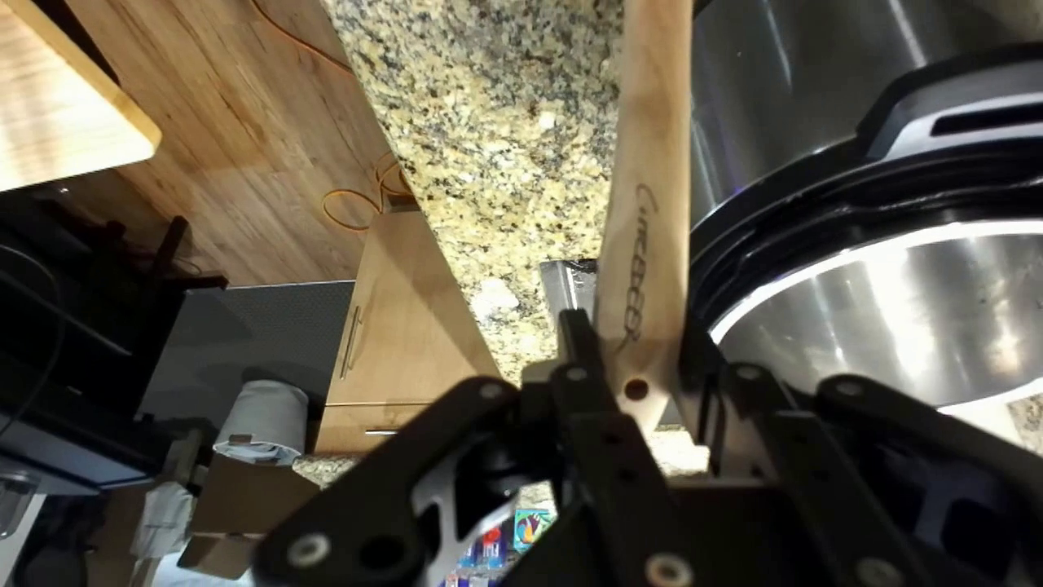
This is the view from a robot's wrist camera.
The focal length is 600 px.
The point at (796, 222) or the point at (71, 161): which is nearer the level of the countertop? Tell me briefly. The point at (71, 161) is lower.
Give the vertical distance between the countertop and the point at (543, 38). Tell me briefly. It's 0.000 metres up.
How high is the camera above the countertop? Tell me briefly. The camera is at 0.352 metres.
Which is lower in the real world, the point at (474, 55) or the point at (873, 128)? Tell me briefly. It's the point at (474, 55).
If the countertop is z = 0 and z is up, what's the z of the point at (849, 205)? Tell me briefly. It's 0.190 metres up.
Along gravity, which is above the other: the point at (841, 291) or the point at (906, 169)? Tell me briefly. It's the point at (906, 169).
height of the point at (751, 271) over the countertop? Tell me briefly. It's 0.198 metres up.
